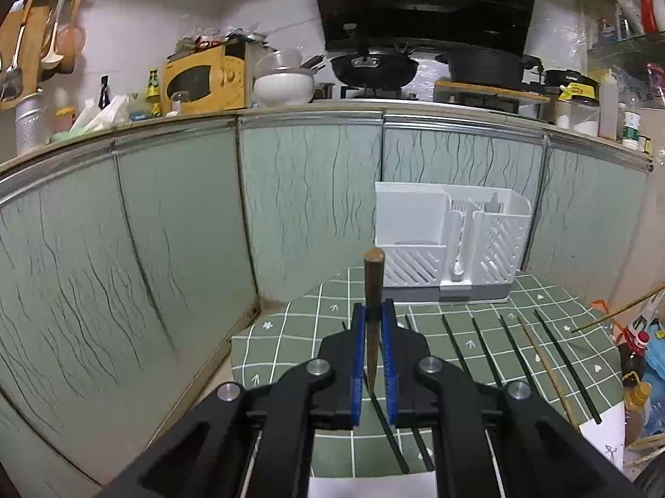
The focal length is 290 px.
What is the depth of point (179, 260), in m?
0.605
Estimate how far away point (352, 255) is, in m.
0.884
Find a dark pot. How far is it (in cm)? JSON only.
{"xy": [472, 65], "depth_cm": 78.7}
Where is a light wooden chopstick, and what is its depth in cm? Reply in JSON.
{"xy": [539, 351], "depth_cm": 34.5}
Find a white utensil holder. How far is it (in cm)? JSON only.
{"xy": [457, 240], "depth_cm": 41.1}
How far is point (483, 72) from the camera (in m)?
0.779
